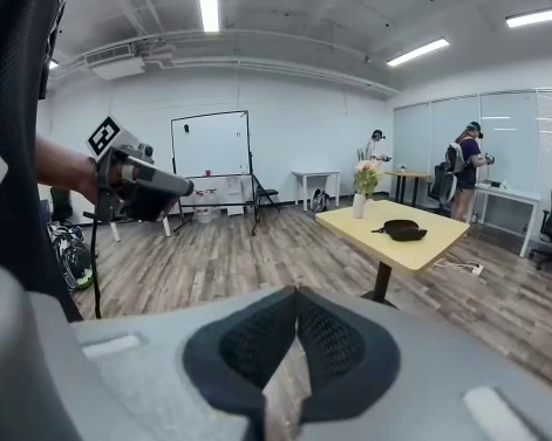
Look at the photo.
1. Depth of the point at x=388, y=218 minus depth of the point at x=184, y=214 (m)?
-2.68 m
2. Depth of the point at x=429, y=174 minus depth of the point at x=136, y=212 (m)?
2.69 m
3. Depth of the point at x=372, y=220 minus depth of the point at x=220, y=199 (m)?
-2.60 m
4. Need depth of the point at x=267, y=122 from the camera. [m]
3.27 m
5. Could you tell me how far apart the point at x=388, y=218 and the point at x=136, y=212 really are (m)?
1.02 m
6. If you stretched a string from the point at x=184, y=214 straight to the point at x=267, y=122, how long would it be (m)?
2.55 m
